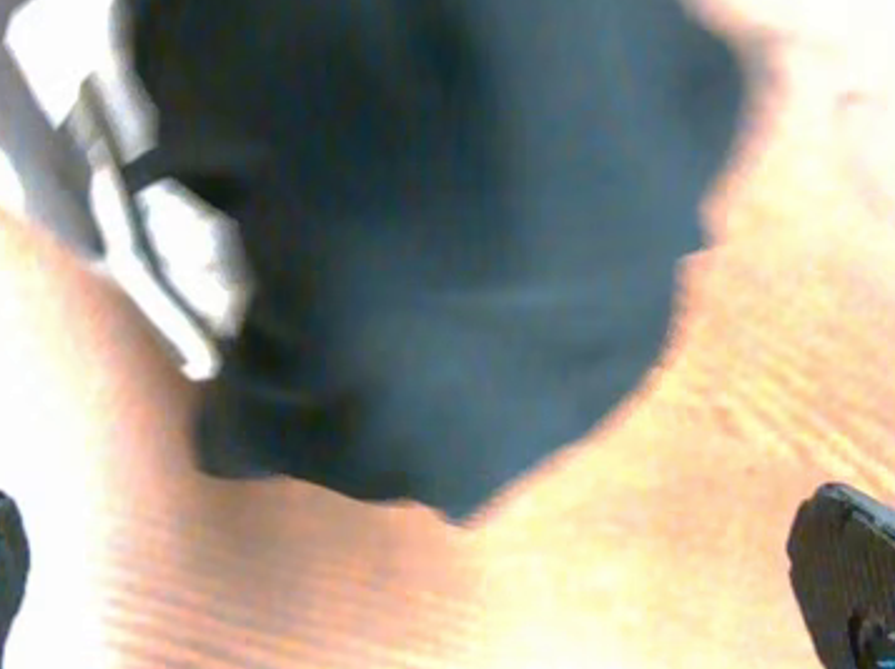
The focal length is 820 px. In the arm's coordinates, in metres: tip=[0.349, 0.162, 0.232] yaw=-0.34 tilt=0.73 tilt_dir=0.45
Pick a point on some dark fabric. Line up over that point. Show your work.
Dark fabric: at (442, 81)
Where the gripper would land: (52, 349)
Offset right in the image ≈ 0.052 m
Offset up in the image ≈ 0.074 m
Image right, in the arm's axes = (cos(yaw), sin(yaw)) = (cos(-0.34), sin(-0.34)) = (0.943, -0.333)
Image up, in the arm's axes = (-sin(yaw), cos(yaw)) = (0.333, 0.943)
Move = offset right × image right + offset up × image up = 0.052 × (0.943, -0.333) + 0.074 × (0.333, 0.943) = (0.074, 0.052) m
Target = tip + move = (0.349, 0.162) + (0.074, 0.052) = (0.423, 0.214) m
Length of the move = √(0.074² + 0.052²) = 0.090 m
Lined up to begin with (within 0.02 m)? 0.090 ≥ 0.02, so no
